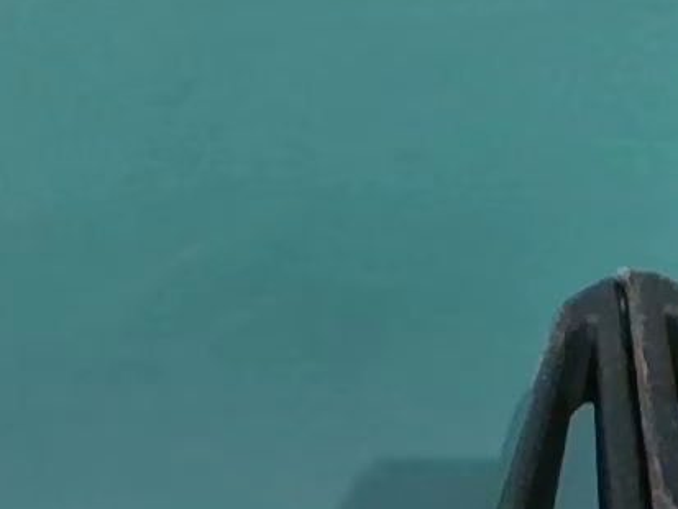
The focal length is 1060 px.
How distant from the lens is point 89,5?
285mm

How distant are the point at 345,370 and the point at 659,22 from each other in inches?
4.43

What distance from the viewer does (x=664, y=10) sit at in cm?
24.6

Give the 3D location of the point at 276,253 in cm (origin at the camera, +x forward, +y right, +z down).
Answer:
(23.0, -1.2, 0.0)

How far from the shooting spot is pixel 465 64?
24.8cm

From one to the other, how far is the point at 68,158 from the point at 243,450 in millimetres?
91

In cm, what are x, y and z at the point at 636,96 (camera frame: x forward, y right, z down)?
(23.4, 6.7, -3.6)

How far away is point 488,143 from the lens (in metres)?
0.234

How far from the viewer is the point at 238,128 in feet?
0.828

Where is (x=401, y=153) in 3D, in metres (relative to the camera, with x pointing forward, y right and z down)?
(0.237, 0.015, -0.022)

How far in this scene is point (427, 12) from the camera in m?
0.259

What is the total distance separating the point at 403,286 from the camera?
0.216m

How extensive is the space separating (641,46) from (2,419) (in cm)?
15.9

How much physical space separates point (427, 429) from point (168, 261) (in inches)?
2.84

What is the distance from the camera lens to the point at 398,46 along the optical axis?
25.5cm

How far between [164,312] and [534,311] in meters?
0.076

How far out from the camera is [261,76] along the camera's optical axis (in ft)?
0.851

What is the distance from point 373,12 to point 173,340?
0.095 metres
